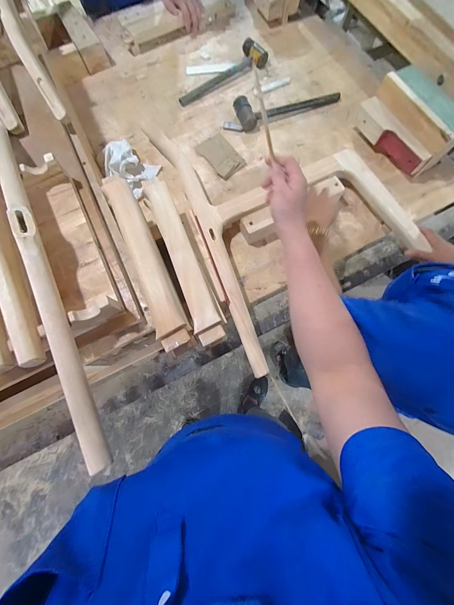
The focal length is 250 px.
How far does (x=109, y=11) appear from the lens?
86.4 centimetres

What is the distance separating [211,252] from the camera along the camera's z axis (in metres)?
0.598

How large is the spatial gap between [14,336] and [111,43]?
1.091 metres

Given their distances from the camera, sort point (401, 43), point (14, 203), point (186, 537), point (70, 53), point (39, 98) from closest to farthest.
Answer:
point (186, 537) < point (14, 203) < point (39, 98) < point (401, 43) < point (70, 53)

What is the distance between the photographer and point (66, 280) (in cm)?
47.3

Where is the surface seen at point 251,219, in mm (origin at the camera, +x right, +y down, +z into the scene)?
(63, -210, 621)

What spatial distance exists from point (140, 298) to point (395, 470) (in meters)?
0.459

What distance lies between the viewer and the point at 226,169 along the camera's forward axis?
2.358 ft

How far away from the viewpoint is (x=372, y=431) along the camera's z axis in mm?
229

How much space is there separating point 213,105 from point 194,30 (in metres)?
0.319

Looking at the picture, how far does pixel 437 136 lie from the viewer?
0.591 m

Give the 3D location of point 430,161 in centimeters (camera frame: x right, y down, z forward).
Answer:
(52.4, -36.6, 63.4)

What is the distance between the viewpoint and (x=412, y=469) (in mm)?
199

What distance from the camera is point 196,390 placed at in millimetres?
1314

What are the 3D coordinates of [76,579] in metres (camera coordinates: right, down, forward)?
(-0.108, 0.198, 0.184)

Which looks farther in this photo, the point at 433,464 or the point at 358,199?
the point at 358,199

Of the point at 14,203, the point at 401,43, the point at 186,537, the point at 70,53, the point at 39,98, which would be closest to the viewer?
the point at 186,537

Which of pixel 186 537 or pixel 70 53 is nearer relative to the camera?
pixel 186 537

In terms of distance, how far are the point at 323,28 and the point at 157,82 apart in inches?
24.18

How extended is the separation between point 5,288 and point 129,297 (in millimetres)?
191

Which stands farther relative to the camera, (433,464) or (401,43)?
(401,43)

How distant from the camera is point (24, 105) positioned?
0.601 metres

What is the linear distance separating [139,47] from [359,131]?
79.7 centimetres
